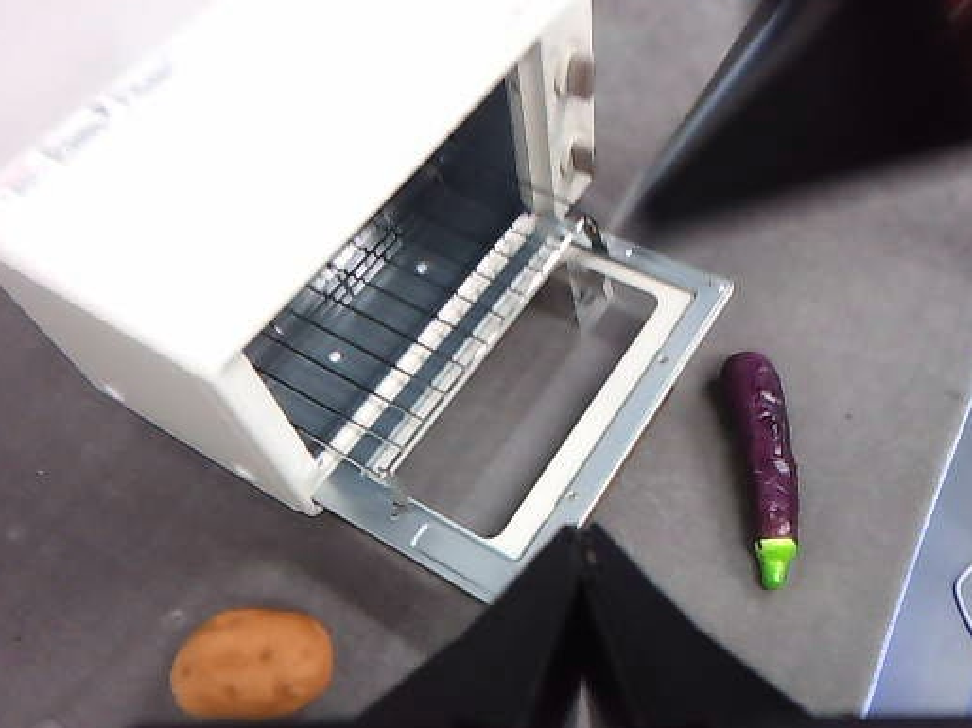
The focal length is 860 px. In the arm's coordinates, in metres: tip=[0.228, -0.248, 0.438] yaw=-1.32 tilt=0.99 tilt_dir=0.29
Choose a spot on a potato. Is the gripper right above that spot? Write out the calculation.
Potato: pixel (254, 664)
Spot straight below the gripper: below the picture
Error right in the picture ≈ -0.214 m
Error up in the picture ≈ 0.114 m
Picture right, in the arm's axes = (cos(yaw), sin(yaw)) = (cos(-1.32), sin(-1.32)) = (0.248, -0.969)
Picture up, in the arm's axes = (-sin(yaw), cos(yaw)) = (0.969, 0.248)
Move = error right × picture right + error up × picture up = -0.214 × (0.248, -0.969) + 0.114 × (0.969, 0.248) = (0.057, 0.236) m
Goal = tip + move = (0.228, -0.248) + (0.057, 0.236) = (0.285, -0.012) m
Length of the move = √(0.057² + 0.236²) = 0.243 m
Lined up (within 0.02 m)? 0.243 ≥ 0.02, so no
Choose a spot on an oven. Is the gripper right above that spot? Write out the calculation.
Oven: pixel (282, 210)
Spot straight below the gripper: below the picture
Error right in the picture ≈ -0.175 m
Error up in the picture ≈ 0.303 m
Picture right, in the arm's axes = (cos(yaw), sin(yaw)) = (cos(-1.32), sin(-1.32)) = (0.248, -0.969)
Picture up, in the arm's axes = (-sin(yaw), cos(yaw)) = (0.969, 0.248)
Move = error right × picture right + error up × picture up = -0.175 × (0.248, -0.969) + 0.303 × (0.969, 0.248) = (0.250, 0.245) m
Goal = tip + move = (0.228, -0.248) + (0.250, 0.245) = (0.478, -0.003) m
Length of the move = √(0.250² + 0.245²) = 0.350 m
Lined up (within 0.02 m)? 0.350 ≥ 0.02, so no
